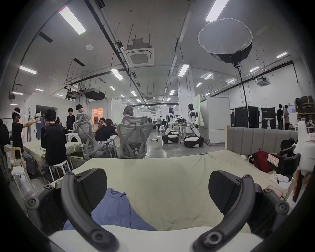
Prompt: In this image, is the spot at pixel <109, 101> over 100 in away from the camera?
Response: yes

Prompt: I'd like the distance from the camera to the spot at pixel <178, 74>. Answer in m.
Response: 4.35 m

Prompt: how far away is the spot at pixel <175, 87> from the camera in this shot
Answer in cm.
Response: 701 cm

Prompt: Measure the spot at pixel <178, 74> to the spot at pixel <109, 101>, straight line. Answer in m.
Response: 5.22 m

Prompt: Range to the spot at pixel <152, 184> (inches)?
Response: 24 in

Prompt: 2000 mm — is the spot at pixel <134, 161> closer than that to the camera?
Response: yes

